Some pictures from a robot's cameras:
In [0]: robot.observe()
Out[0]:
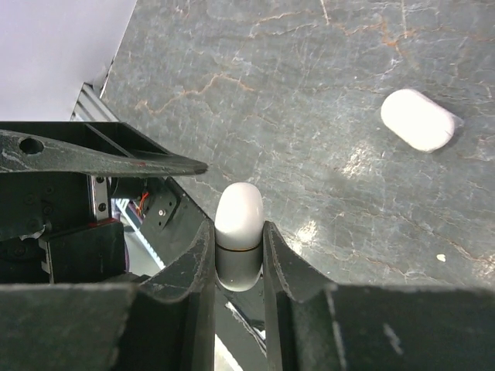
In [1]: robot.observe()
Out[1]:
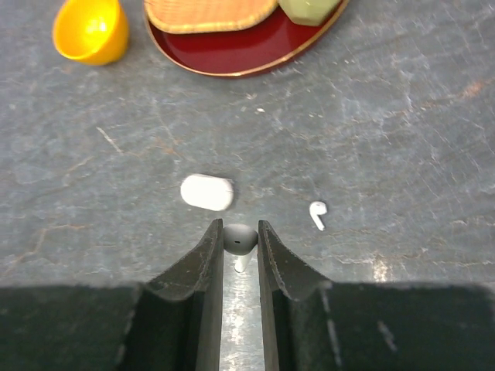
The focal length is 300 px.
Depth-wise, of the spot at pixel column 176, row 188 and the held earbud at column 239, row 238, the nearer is the held earbud at column 239, row 238.
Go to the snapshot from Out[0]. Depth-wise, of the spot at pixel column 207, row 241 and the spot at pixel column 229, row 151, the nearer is the spot at pixel column 207, row 241.
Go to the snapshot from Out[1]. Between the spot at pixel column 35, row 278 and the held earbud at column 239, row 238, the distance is 45 cm.
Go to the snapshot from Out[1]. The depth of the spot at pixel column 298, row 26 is 38 cm.
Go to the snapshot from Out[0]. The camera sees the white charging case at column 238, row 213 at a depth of 13 cm.
